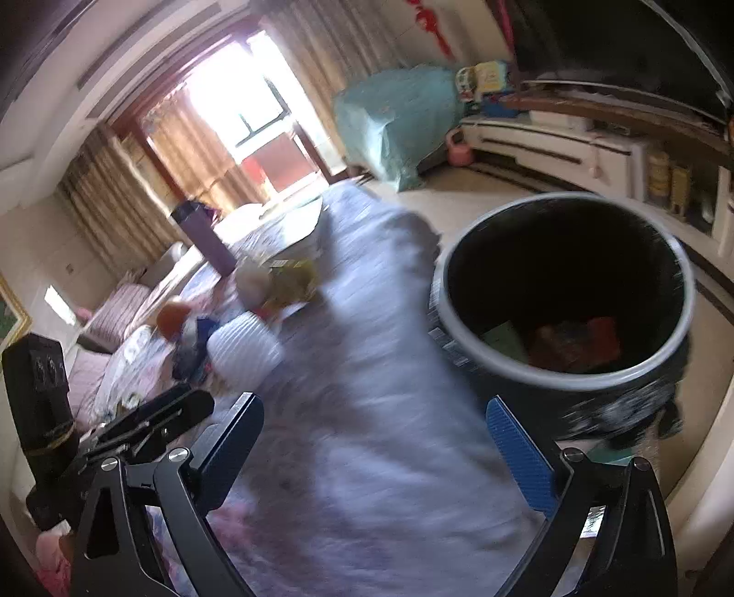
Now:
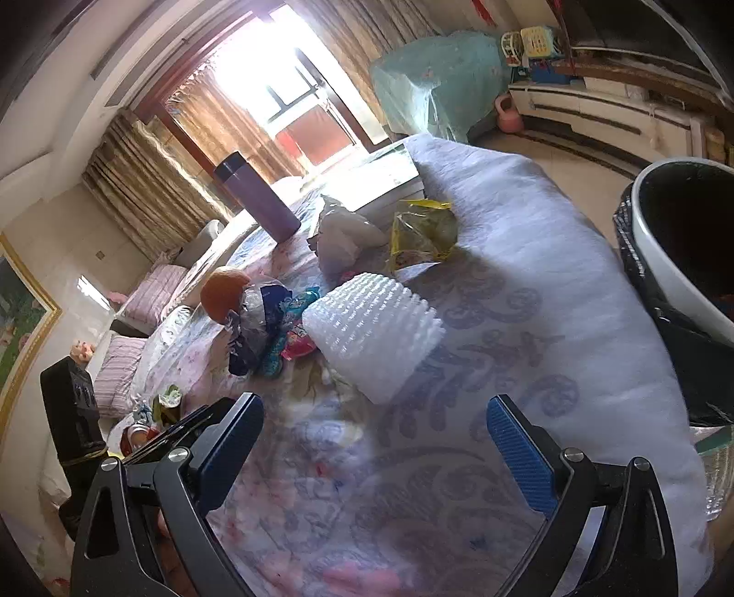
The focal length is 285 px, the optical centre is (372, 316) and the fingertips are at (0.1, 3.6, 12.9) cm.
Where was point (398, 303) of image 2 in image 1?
[259, 334]
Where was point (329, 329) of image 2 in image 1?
[215, 352]
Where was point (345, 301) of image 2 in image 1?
[229, 334]
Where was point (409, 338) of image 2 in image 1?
[262, 358]
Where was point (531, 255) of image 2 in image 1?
[356, 299]
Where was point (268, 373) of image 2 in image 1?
[196, 380]
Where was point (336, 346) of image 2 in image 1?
[218, 363]
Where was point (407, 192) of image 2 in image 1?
[304, 245]
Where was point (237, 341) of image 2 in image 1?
[177, 357]
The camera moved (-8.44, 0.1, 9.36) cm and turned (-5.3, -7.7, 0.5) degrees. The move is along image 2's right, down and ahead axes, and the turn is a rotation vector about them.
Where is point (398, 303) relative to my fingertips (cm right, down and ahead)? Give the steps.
In image 1: (259, 334)
Lens distortion: too large to triangulate
Depth by eye ~ 14.7 cm
Right of the camera = (x - centre x) * depth / focal length = (398 - 372) * 14.7 / 285 = 1.3 cm
Down from the camera = (y - centre y) * depth / focal length = (303 - 316) * 14.7 / 285 = -0.7 cm
From the fingertips = (right, down, depth) - fingertips = (1.3, -0.7, 14.7) - (0.1, 3.6, 12.9) = (1.2, -4.3, 1.8) cm
Would closing now pinch that exact spot? no
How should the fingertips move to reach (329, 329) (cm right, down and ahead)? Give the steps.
In image 1: (215, 352)
Lens distortion: too large to triangulate
Depth by eye ~ 15.4 cm
Right of the camera = (x - centre x) * depth / focal length = (329 - 372) * 15.4 / 285 = -2.3 cm
Down from the camera = (y - centre y) * depth / focal length = (329 - 316) * 15.4 / 285 = 0.7 cm
From the fingertips = (right, down, depth) - fingertips = (-2.3, 0.7, 15.4) - (0.1, 3.6, 12.9) = (-2.4, -2.9, 2.5) cm
Would closing now pinch that exact spot? no
